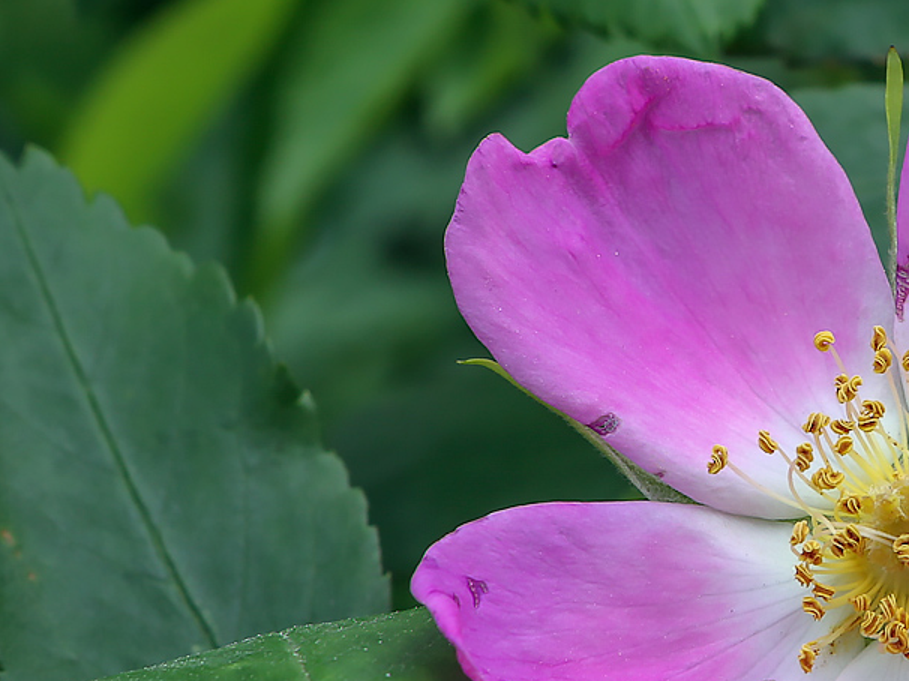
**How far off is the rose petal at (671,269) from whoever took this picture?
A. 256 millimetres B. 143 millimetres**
B

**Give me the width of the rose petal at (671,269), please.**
20 millimetres.

